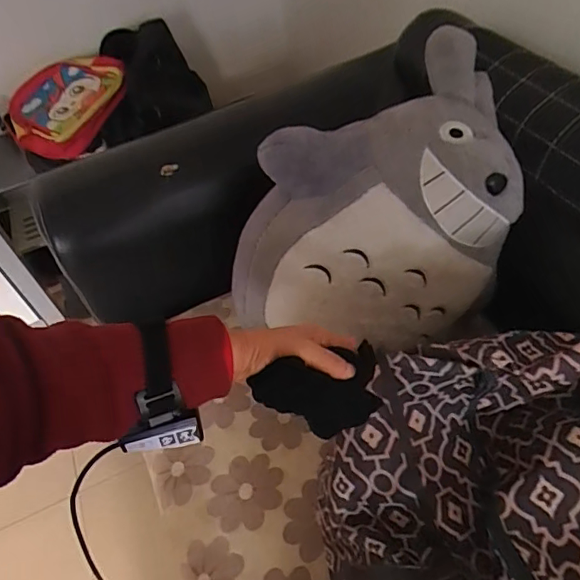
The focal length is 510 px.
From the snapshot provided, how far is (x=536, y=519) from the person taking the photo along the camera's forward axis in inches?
19.57

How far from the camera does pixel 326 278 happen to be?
0.733 metres

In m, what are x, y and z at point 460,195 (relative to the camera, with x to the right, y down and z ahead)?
(0.231, -0.128, 0.687)

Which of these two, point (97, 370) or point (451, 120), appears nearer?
point (97, 370)

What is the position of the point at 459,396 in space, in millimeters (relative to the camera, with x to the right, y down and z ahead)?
(192, 121, 577)

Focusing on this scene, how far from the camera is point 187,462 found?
0.871m

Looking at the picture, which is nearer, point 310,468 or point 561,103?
point 561,103

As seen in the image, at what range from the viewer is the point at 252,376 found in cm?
45.0

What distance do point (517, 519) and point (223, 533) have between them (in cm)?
47.0

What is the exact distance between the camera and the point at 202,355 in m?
0.405

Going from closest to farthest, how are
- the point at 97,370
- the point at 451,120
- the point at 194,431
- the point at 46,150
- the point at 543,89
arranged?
the point at 97,370, the point at 194,431, the point at 451,120, the point at 543,89, the point at 46,150

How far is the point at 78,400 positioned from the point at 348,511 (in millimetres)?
339

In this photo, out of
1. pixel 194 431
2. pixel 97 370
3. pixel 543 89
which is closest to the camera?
pixel 97 370

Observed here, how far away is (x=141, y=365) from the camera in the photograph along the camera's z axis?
405 mm

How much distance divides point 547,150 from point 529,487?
0.472 meters

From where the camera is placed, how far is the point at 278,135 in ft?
2.390

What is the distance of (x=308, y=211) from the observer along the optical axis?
72.2cm

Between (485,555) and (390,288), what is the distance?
0.351 meters

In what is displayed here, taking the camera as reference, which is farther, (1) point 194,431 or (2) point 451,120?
(2) point 451,120

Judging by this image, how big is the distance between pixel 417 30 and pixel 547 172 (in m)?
0.378

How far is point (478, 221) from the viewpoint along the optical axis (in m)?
0.712

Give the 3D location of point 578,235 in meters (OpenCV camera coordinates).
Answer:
(0.414, -0.078, 0.730)

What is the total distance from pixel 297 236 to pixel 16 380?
17.95 inches
